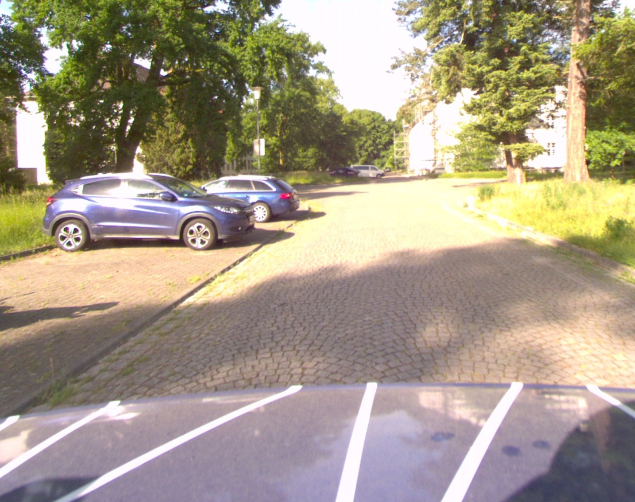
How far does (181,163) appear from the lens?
46.8 metres

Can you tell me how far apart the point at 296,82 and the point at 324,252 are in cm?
5830

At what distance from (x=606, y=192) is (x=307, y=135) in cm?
5232

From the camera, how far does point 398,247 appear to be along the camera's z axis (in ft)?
29.3

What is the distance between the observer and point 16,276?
8400 mm

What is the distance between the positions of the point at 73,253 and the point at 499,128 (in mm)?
17107

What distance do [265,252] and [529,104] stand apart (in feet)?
45.5

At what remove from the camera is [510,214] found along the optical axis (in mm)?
12274

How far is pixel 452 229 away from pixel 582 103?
12.4 m

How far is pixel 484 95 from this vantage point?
18588mm

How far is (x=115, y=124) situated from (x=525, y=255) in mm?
25001

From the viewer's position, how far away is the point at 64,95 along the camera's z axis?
98.5 ft

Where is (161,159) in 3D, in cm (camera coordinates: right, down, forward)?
(-1624, -994, 4741)

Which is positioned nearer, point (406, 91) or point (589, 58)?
point (589, 58)

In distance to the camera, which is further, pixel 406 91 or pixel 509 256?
pixel 406 91

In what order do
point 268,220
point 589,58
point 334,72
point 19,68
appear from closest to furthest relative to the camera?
point 268,220, point 589,58, point 19,68, point 334,72

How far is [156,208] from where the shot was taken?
9.20 metres

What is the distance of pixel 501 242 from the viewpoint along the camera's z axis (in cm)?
912

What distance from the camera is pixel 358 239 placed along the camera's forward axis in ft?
33.2

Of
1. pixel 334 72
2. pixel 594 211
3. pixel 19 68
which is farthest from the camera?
pixel 334 72

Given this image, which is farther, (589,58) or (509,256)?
(589,58)

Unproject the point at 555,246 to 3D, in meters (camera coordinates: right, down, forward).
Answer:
(4.83, -0.06, 8.22)

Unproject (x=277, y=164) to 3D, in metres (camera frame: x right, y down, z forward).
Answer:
(-6.45, -15.13, 74.76)
